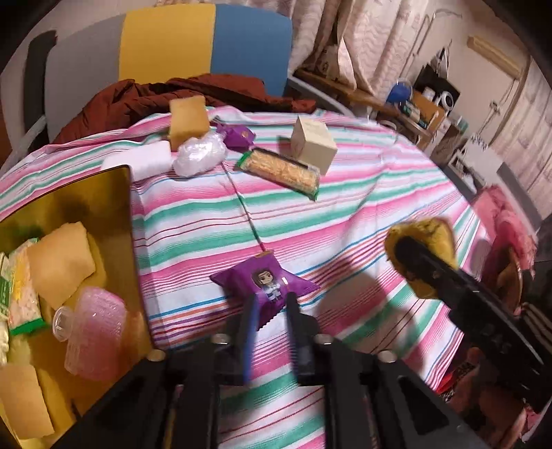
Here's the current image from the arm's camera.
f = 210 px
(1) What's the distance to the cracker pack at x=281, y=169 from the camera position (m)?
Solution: About 0.249 m.
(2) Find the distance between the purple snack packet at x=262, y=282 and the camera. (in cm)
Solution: About 13.5 cm.
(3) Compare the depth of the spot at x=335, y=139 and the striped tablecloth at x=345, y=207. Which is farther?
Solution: The spot at x=335, y=139.
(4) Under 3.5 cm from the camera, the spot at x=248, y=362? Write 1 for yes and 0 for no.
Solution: 0
